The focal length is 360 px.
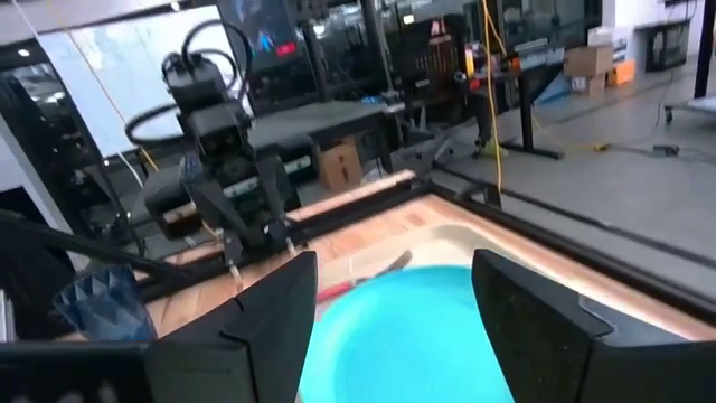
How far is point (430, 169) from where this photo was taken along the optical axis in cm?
338.1

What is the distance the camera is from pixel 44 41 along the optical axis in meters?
2.320

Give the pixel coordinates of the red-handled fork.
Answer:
(342,288)

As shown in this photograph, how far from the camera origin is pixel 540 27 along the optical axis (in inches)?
176.89

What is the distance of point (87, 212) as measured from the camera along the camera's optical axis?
3133 millimetres

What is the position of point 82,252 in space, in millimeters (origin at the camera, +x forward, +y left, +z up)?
(559, 441, -80)

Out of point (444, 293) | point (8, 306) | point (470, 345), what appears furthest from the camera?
point (8, 306)

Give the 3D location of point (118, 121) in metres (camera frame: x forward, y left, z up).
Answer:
(2.588, 1.782, 0.573)

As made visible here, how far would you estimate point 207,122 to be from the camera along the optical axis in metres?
0.378

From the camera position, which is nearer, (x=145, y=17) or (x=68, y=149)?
(x=145, y=17)

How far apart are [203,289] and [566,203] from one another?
7.499 feet

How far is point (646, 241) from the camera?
176.9 cm

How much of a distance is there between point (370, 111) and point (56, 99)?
9.800ft

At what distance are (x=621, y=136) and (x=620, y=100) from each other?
1.225m

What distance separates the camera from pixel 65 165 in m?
2.967

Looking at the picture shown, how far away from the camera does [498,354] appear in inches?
3.54

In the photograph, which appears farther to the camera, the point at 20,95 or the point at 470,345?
the point at 20,95

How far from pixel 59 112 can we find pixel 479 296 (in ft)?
12.255
